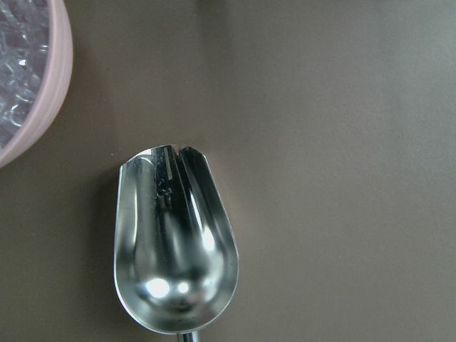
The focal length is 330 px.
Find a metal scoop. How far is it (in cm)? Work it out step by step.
Pixel: (176, 260)
Endpoints: (115, 243), (234, 243)
Size in pixels = 234 - 115 = 119 px
Actual size ≈ 9.6 cm
Depth = focal length · actual size / size in pixels = 330 · 9.6 / 119 = 26.6 cm
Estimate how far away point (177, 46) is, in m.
0.278
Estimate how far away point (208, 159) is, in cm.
28.7
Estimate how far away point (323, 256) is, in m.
0.298
